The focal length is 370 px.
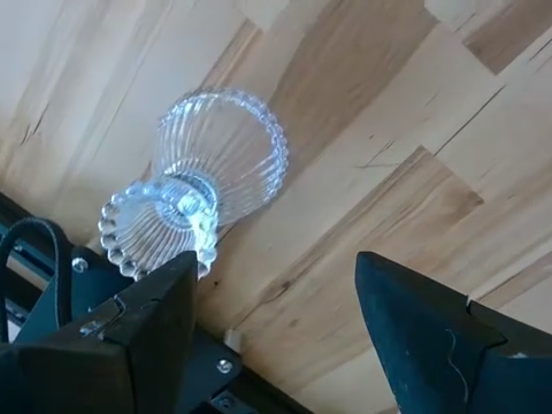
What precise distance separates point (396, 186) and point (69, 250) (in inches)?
7.35

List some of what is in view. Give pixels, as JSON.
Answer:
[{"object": "ribbed glass", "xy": [206, 173]}]

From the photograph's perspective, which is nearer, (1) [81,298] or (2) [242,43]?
(2) [242,43]

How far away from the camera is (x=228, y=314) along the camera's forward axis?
0.248 meters

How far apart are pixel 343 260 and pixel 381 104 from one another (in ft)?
0.295

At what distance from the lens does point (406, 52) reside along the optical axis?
171 mm

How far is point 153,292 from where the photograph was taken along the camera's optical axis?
76mm

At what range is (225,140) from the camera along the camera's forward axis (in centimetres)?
18.5

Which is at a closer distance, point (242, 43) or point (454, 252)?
point (242, 43)

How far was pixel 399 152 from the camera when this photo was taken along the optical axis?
19.1 cm

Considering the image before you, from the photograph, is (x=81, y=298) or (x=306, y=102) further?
(x=81, y=298)

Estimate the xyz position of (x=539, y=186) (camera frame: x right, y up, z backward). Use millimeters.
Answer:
(128, 10, -192)

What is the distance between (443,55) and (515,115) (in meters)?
0.044

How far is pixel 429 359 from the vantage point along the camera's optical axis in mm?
74

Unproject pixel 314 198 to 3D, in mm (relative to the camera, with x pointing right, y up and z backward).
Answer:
(20, 5, -206)

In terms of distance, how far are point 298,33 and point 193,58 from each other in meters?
0.051

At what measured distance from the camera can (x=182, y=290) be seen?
8.7 cm

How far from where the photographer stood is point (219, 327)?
0.254m
